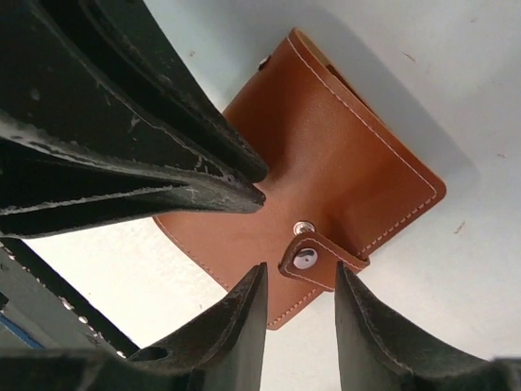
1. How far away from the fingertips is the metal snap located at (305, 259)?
7 mm.
